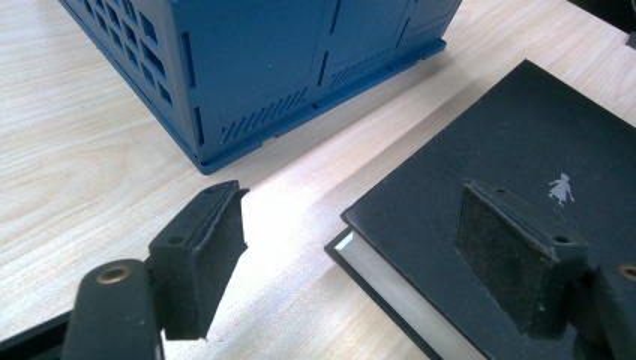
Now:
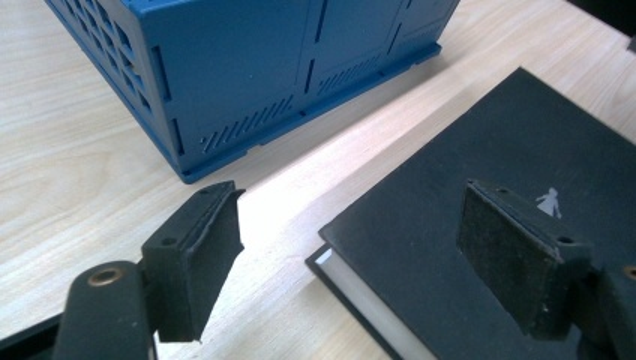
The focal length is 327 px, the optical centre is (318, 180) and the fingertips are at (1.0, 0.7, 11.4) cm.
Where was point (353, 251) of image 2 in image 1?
[375, 233]
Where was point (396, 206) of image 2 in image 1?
[414, 190]
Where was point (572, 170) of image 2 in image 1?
[582, 156]
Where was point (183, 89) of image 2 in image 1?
[207, 77]
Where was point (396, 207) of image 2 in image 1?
[415, 191]
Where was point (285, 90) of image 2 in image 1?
[300, 82]
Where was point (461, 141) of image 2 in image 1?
[473, 129]
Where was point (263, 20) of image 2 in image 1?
[283, 9]
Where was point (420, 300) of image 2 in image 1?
[443, 279]
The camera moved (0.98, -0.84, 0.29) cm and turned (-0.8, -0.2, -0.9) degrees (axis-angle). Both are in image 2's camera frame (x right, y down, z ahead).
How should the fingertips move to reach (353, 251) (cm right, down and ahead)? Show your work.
Match in image 1: (375, 233)
Lens distortion: small
With the camera's turn undone = (375, 233) rotated by (0.8, 0.2, 0.9) degrees = (375, 229)
Disparity in x = 375 − 353 = 22 px
Pixels from centre = 375 − 318 = 57 px
Depth = (focal length × move right − pixels from centre × move ahead) ÷ disparity = (327 × 0.98 − 57 × 0.29) ÷ 22 = (320.46 − 16.53) ÷ 22 = 303.93 ÷ 22 = 13.8 cm
Right of the camera = (x − centre x) × depth ÷ focal length = (353 − 318) × 13.8 ÷ 327 = 1.5 cm
Down from the camera = (y − centre y) × depth ÷ focal length = (251 − 180) × 13.8 ÷ 327 = 3.0 cm
Offset = (right, down, depth) − fingertips = (1.5, 3.0, 13.8) − (1.0, 0.7, 11.4) = (0.5, 2.3, 2.4) cm
Would closing now pinch that exact spot? no
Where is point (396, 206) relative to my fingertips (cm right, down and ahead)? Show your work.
Match in image 1: (414, 190)
Lens distortion: small
With the camera's turn undone = (414, 190) rotated by (0.8, 0.2, 0.9) degrees = (415, 187)
Disparity in x = 415 − 396 = 19 px
Pixels from centre = 415 − 318 = 97 px
Depth = (focal length × move right − pixels from centre × move ahead) ÷ disparity = (327 × 0.98 − 97 × 0.29) ÷ 19 = (320.46 − 28.13) ÷ 19 = 292.33 ÷ 19 = 15.4 cm
Right of the camera = (x − centre x) × depth ÷ focal length = (396 − 318) × 15.4 ÷ 327 = 3.7 cm
Down from the camera = (y − centre y) × depth ÷ focal length = (206 − 180) × 15.4 ÷ 327 = 1.2 cm
Offset = (right, down, depth) − fingertips = (3.7, 1.2, 15.4) − (1.0, 0.7, 11.4) = (2.7, 0.5, 4.0) cm
Would closing now pinch that exact spot? no
